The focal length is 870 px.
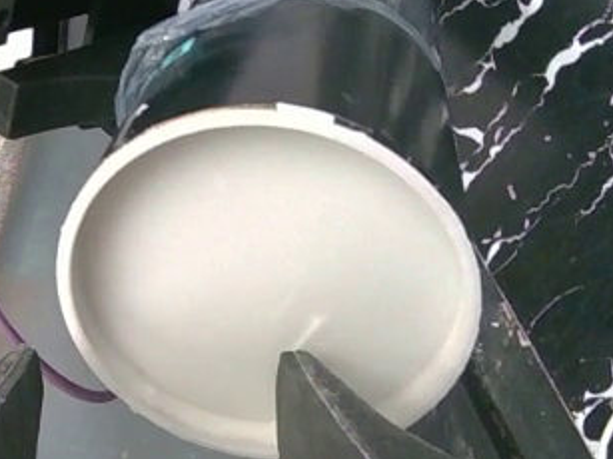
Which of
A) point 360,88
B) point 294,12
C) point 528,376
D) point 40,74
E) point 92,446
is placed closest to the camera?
point 360,88

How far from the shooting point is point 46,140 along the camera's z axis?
29.76 inches

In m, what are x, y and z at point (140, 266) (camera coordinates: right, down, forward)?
(-0.027, 0.006, 0.139)

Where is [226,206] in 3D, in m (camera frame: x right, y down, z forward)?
(-0.013, -0.003, 0.133)

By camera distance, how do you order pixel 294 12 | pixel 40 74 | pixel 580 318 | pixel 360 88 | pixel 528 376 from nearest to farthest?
pixel 360 88 → pixel 294 12 → pixel 40 74 → pixel 580 318 → pixel 528 376

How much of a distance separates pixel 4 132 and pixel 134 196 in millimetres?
143

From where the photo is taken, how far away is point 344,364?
142 millimetres

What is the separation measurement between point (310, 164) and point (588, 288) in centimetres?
25.0

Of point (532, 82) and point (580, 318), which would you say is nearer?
point (580, 318)

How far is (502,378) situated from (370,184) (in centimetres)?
28.2

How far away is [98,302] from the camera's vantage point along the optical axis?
0.469 ft

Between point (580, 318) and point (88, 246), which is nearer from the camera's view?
point (88, 246)

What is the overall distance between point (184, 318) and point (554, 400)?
0.260m

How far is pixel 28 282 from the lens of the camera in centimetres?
72.4

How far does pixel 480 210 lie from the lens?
15.66 inches

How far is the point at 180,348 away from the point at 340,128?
0.048 metres

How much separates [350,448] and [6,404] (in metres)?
0.047

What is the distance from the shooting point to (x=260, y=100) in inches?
5.02

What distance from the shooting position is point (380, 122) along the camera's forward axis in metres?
0.130

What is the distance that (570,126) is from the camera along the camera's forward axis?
37.4 cm

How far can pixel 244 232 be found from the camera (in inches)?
5.29

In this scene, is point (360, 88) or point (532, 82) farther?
point (532, 82)

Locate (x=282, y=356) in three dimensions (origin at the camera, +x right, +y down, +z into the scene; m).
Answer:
(-0.005, 0.021, 0.147)
